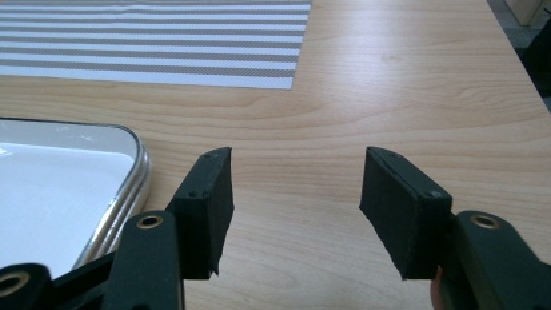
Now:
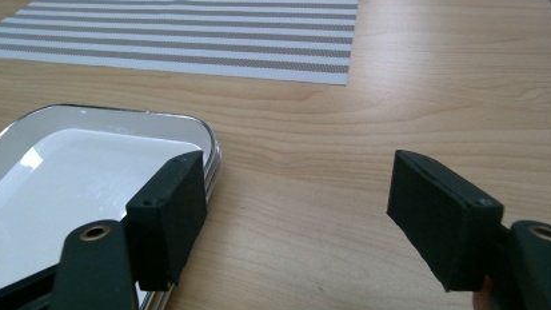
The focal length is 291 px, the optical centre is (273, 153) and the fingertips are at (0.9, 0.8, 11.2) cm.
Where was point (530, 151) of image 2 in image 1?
[463, 149]
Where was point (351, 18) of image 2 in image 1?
[301, 23]
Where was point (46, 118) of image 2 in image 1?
out of view
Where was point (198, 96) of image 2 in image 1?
[141, 105]
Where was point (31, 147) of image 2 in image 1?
out of view
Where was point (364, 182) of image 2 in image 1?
[300, 186]
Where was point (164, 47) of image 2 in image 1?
[113, 56]
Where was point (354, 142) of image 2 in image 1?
[293, 146]
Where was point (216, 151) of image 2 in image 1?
[143, 161]
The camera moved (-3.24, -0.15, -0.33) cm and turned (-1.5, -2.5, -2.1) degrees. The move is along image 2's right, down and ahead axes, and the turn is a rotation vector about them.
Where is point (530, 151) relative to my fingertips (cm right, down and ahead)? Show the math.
In image 1: (463, 149)
Lens distortion: small
Without the rotation = (463, 149) rotated by (1.5, 2.5, 2.1) degrees = (482, 149)
Shift in x = 482 − 530 = -48 px
Pixels from centre = 482 − 273 = 209 px
Depth = (focal length × move right − pixels from centre × move ahead) ÷ shift = (291 × (-3.24) − 209 × (-0.33)) ÷ (-48) = (-942.84 − (-68.97)) ÷ (-48) = -873.87 ÷ (-48) = 18.2 cm
Right of the camera ≈ 16.3 cm
Down from the camera ≈ -0.1 cm
From the fingertips = (right, down, depth) − fingertips = (16.3, -0.1, 18.2) − (0.9, 0.8, 11.2) = (15.4, -0.9, 7.0) cm
If I closed now, would that point be between the fingertips? no
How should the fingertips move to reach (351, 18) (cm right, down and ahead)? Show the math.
In image 1: (301, 23)
Lens distortion: small
Without the rotation = (301, 23) rotated by (1.5, 2.5, 2.1) degrees = (319, 14)
Shift in x = 319 − 351 = -32 px
Pixels from centre = 319 − 273 = 46 px
Depth = (focal length × move right − pixels from centre × move ahead) ÷ shift = (291 × (-3.24) − 46 × (-0.33)) ÷ (-32) = (-942.84 − (-15.18)) ÷ (-32) = -927.66 ÷ (-32) = 29.0 cm
Right of the camera = (x − centre x) × depth ÷ focal length = (351 − 273) × 29.0 ÷ 291 = 7.8 cm
Down from the camera = (y − centre y) × depth ÷ focal length = (18 − 153) × 29.0 ÷ 291 = -13.5 cm
From the fingertips = (right, down, depth) − fingertips = (7.8, -13.5, 29.0) − (0.9, 0.8, 11.2) = (6.9, -14.3, 17.8) cm
If I closed now, would that point be between the fingertips? no
